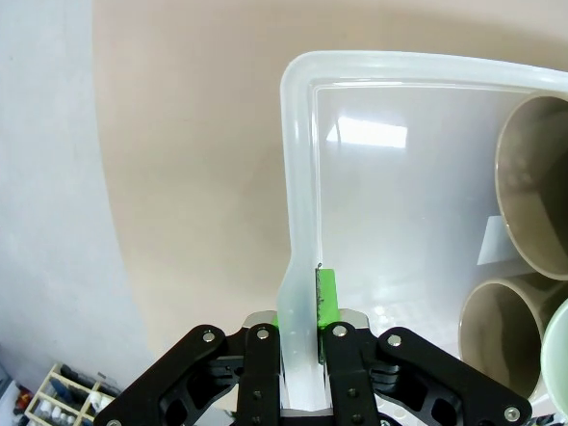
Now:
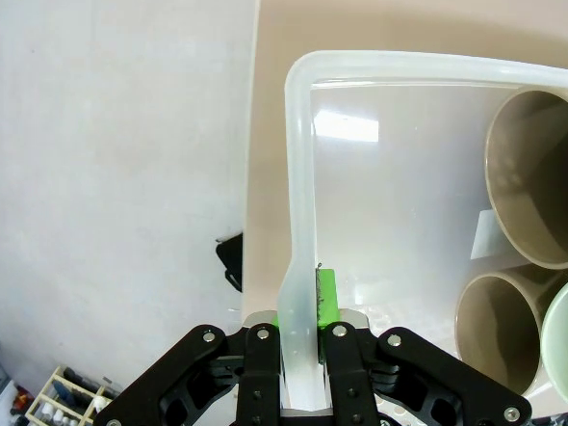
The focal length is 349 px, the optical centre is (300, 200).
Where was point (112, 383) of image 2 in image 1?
[106, 378]
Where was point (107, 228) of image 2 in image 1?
[89, 227]
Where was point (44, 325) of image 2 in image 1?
[39, 324]
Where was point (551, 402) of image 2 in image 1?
hidden
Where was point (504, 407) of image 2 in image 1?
on the gripper
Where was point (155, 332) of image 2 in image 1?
[142, 327]
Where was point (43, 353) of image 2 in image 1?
[41, 351]
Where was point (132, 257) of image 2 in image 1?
[114, 255]
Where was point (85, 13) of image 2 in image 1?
[56, 21]
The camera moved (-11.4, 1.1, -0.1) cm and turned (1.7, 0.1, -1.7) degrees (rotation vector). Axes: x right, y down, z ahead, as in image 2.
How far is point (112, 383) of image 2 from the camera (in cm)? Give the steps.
Match in image 1: (106, 378)
Lens distortion: too large to triangulate
Depth by eye ≈ 214.3 cm
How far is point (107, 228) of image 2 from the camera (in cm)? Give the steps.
Match in image 1: (89, 227)
Lens distortion: too large to triangulate
Depth by eye ≈ 143.9 cm
